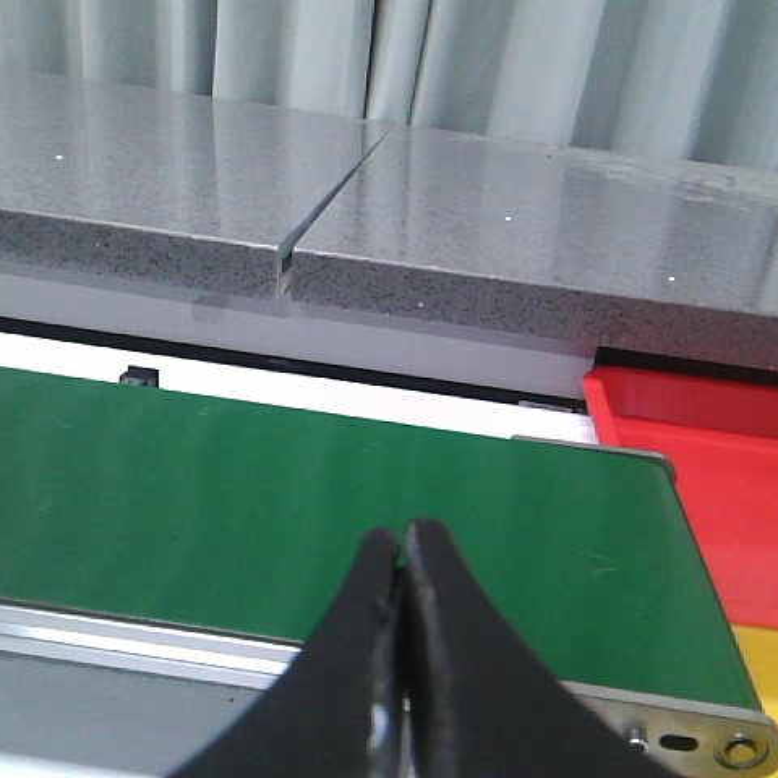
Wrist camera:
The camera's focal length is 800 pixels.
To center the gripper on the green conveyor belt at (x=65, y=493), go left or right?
left
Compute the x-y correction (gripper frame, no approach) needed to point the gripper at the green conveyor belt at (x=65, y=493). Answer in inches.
left by 5.2 in, then down by 3.2 in
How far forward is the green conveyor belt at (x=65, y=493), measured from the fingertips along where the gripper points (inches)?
6.8 in
